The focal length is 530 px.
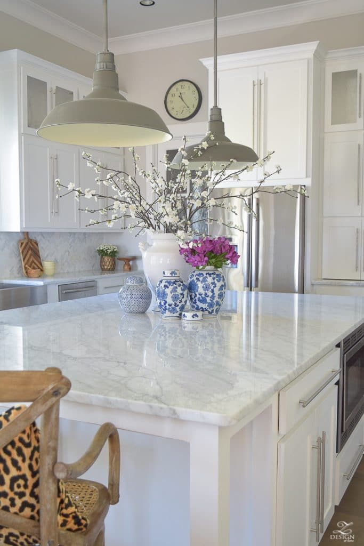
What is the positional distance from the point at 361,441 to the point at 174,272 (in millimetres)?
1441

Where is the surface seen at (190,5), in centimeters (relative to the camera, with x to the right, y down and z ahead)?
(7, -233, 459)

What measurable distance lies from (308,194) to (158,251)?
212 centimetres

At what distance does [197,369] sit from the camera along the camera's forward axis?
1.44 metres

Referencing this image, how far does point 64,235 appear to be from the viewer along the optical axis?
16.7 ft

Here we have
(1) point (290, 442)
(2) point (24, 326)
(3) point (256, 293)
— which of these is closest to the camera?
(1) point (290, 442)

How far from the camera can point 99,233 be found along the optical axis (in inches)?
221

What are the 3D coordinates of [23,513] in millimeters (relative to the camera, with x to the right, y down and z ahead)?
(-308, 468, 1022)

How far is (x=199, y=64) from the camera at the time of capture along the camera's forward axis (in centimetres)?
507

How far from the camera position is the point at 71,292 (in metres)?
4.27

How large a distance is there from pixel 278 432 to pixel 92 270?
13.7ft

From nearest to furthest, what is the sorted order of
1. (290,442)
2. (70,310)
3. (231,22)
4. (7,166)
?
1. (290,442)
2. (70,310)
3. (7,166)
4. (231,22)

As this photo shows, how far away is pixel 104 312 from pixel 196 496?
1.41m

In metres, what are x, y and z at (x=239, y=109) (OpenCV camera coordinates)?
(0.48, -1.37, 4.41)

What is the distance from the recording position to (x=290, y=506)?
1573mm

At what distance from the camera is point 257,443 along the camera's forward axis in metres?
1.45

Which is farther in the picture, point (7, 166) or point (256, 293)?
point (7, 166)

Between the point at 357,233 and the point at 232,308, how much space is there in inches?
82.3

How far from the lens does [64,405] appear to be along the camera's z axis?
1.33 meters

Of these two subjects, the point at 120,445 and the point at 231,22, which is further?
the point at 231,22

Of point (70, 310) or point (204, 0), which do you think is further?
point (204, 0)

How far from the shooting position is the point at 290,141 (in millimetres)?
4223

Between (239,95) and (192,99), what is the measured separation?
86cm
